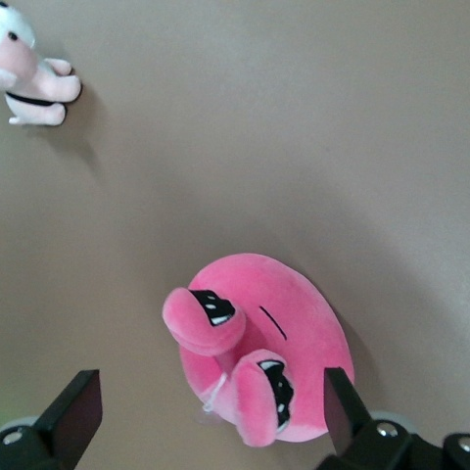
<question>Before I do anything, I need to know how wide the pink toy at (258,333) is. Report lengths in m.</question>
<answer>0.145 m</answer>
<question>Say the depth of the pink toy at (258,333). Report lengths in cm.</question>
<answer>29.0 cm</answer>
